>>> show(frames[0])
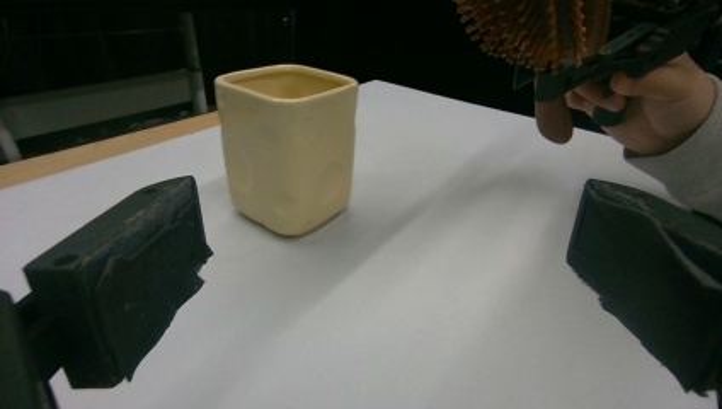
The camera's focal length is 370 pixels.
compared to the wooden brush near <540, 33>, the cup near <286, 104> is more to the left in this shot.
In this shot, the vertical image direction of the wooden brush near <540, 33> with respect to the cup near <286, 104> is up.
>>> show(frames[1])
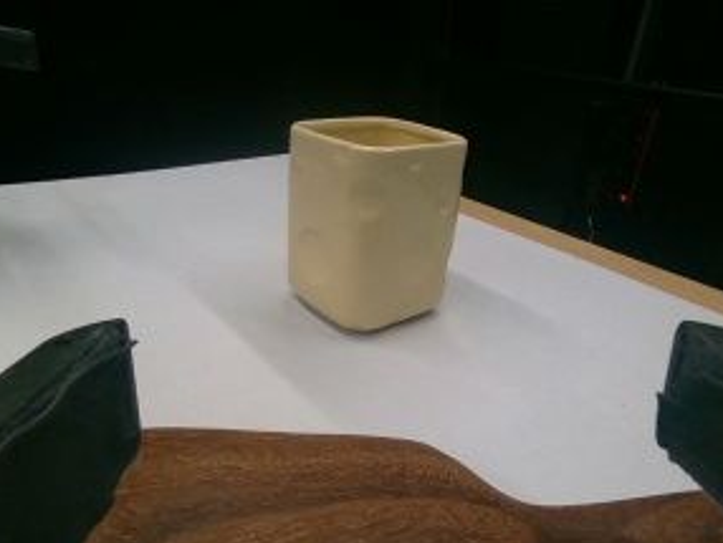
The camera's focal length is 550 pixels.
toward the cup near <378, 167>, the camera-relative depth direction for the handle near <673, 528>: farther
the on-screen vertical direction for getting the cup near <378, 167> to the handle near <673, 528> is down
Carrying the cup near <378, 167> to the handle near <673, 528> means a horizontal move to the right in the frame.
